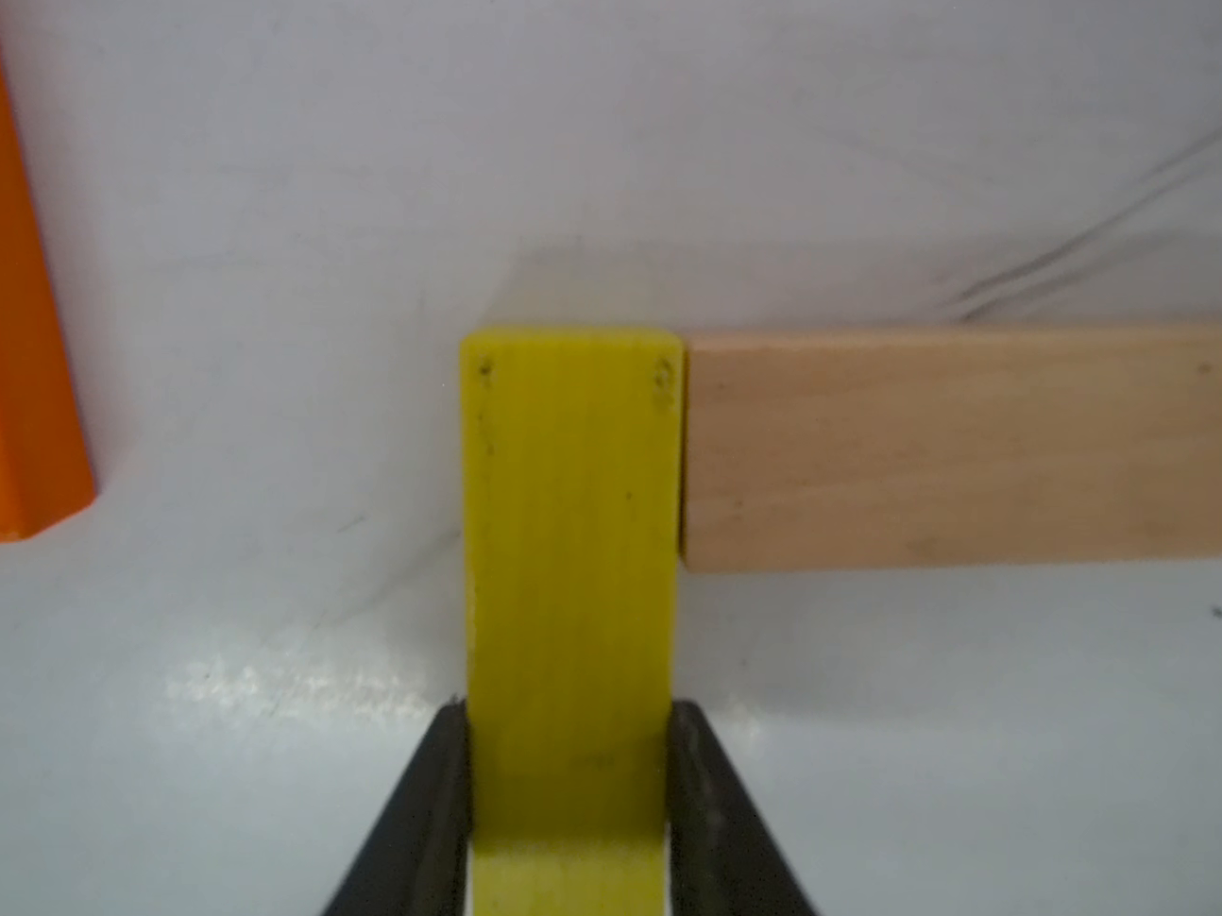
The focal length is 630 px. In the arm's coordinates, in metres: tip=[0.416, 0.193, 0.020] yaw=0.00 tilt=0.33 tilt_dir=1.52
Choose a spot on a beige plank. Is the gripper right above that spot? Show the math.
Beige plank: pixel (934, 446)
Spot straight below the gripper: (567, 748)
Error right in the picture ≈ 0.048 m
Error up in the picture ≈ 0.045 m
Picture right, in the arm's axes = (cos(yaw), sin(yaw)) = (cos(0.00), sin(0.00)) = (1.000, 0.000)
Picture up, in the arm's axes = (-sin(yaw), cos(yaw)) = (0.000, 1.000)
Move = error right · picture right + error up · picture up = 0.048 · (1.000, 0.000) + 0.045 · (0.000, 1.000) = (0.048, 0.045) m
Goal = tip + move = (0.416, 0.193) + (0.048, 0.045) = (0.464, 0.238) m
Distance to move = √(0.048² + 0.045²) = 0.066 m
Lined up (within 0.02 m)? 0.066 ≥ 0.02, so no
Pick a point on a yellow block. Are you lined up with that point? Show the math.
Yellow block: pixel (568, 398)
Spot straight below the gripper: (567, 748)
Error right in the picture ≈ 0.000 m
Error up in the picture ≈ 0.051 m
Picture right, in the arm's axes = (cos(yaw), sin(yaw)) = (cos(0.00), sin(0.00)) = (1.000, 0.000)
Picture up, in the arm's axes = (-sin(yaw), cos(yaw)) = (0.000, 1.000)
Move = error right · picture right + error up · picture up = 0.000 · (1.000, 0.000) + 0.051 · (0.000, 1.000) = (0.000, 0.051) m
Goal = tip + move = (0.416, 0.193) + (0.000, 0.051) = (0.416, 0.244) m
Distance to move = √(0.000² + 0.051²) = 0.051 m
Lined up (within 0.02 m)? 0.051 ≥ 0.02, so no
